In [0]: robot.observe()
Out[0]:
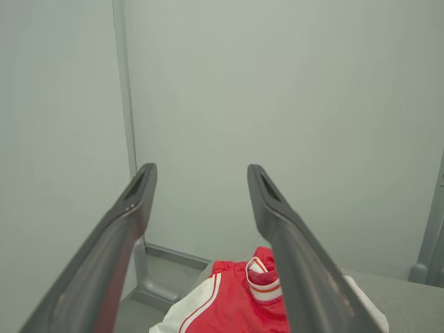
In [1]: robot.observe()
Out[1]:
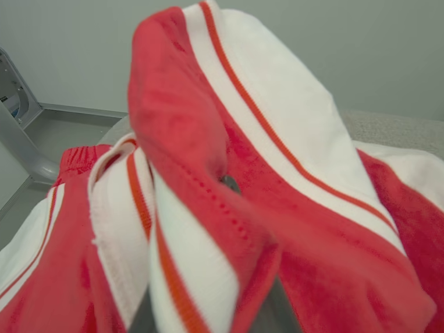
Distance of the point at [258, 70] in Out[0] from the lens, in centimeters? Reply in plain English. It's about 67.6cm away.
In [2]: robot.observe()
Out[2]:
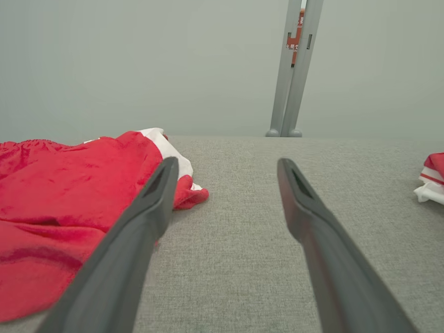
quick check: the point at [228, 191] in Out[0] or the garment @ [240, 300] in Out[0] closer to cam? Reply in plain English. Closer: the garment @ [240, 300] in Out[0]
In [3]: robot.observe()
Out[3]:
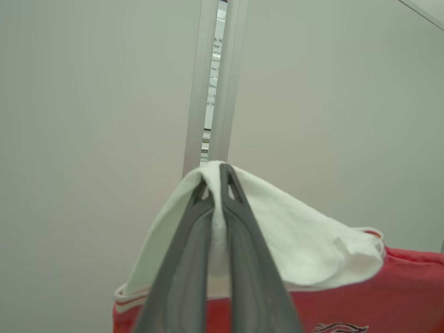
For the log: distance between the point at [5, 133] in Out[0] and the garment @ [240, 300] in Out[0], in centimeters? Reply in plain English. Looks like 48.7cm.
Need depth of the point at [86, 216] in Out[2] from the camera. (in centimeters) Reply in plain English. The point at [86, 216] in Out[2] sits about 20.0cm away.
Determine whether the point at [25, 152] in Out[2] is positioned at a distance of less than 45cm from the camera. yes
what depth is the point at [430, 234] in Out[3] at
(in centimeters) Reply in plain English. It's 78.5cm away.
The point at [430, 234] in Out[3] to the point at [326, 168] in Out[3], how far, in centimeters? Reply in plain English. They're about 57.6cm apart.
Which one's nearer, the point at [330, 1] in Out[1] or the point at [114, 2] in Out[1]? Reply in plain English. The point at [330, 1] in Out[1] is nearer.
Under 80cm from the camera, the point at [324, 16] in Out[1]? yes
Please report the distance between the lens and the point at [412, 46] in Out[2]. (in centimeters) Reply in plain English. It's about 59.7cm away.
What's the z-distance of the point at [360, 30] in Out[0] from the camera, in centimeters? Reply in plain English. Approximately 58.4cm.
